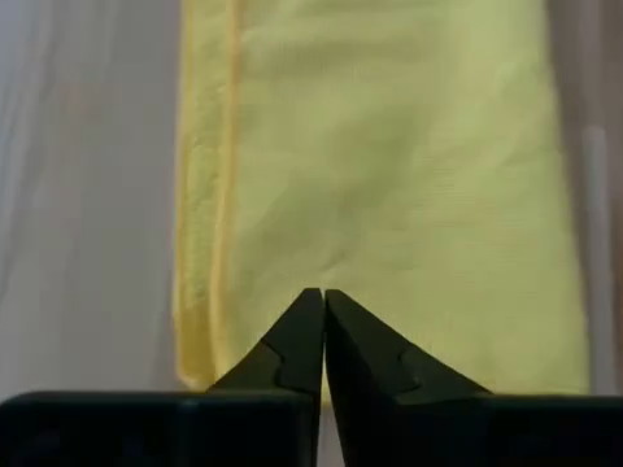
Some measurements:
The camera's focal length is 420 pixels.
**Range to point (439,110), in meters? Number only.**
0.182

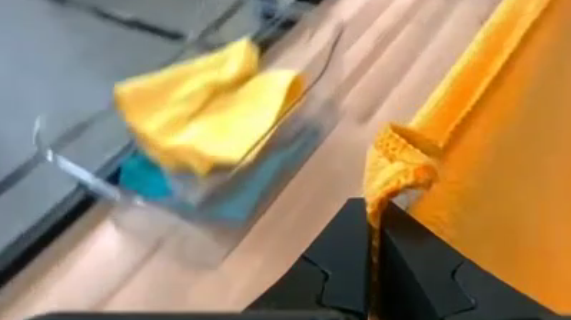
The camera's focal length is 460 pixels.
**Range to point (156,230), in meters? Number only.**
0.436

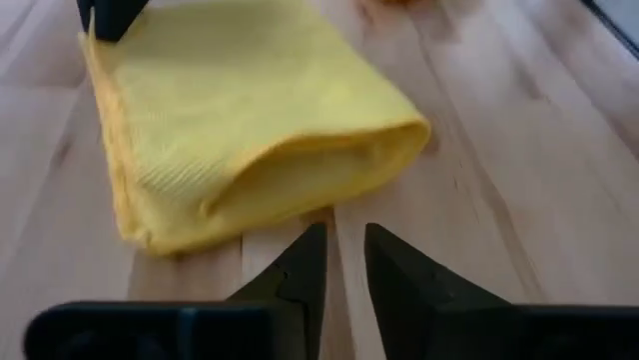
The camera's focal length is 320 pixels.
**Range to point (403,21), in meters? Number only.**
0.267

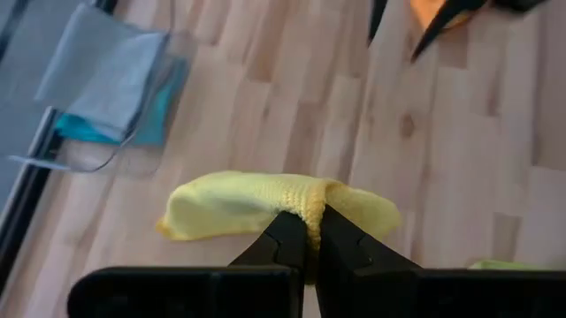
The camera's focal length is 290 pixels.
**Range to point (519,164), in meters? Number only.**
0.364

